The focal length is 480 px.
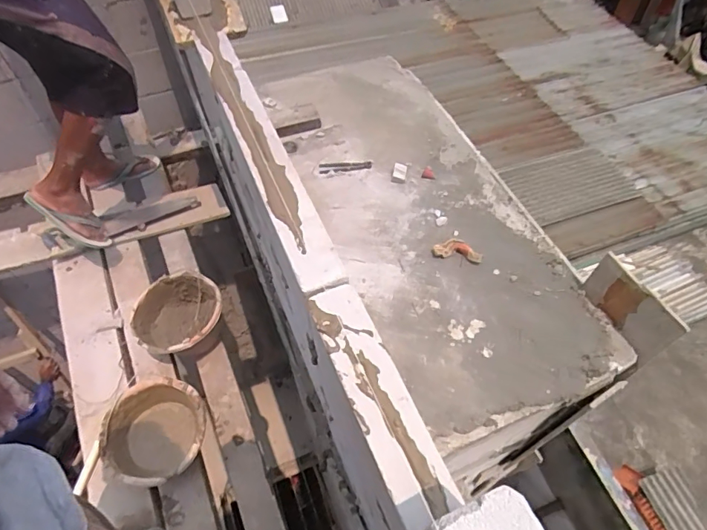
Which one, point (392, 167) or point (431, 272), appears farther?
point (392, 167)

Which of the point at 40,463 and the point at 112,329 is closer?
the point at 40,463

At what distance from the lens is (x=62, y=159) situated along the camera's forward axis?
1369 millimetres

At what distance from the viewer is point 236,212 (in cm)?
167.2

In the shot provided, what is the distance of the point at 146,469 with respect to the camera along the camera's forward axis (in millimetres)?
1180

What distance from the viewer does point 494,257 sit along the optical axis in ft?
5.758

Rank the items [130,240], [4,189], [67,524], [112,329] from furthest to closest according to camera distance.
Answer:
[4,189]
[130,240]
[112,329]
[67,524]

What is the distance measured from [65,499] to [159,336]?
1.012 metres

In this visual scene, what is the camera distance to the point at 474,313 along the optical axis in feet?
5.324

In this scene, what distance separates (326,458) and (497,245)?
1.023m

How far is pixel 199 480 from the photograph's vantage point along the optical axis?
1310mm

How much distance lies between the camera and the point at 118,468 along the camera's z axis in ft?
3.808

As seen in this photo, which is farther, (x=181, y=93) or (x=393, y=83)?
(x=393, y=83)

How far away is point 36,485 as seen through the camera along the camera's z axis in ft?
1.437

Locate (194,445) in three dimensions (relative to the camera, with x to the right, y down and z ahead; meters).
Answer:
(-0.387, 0.441, 1.166)

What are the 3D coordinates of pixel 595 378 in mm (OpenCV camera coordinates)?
(760, 356, 1504)

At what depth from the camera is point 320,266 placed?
73.3cm

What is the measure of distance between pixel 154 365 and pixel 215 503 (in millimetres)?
440

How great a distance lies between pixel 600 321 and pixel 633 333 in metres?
0.101

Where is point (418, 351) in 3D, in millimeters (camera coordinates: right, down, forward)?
(211, 281, 1556)

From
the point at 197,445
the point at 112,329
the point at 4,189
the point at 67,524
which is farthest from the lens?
the point at 4,189

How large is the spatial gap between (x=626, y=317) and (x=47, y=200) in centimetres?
186.6

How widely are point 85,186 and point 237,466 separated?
1.185m
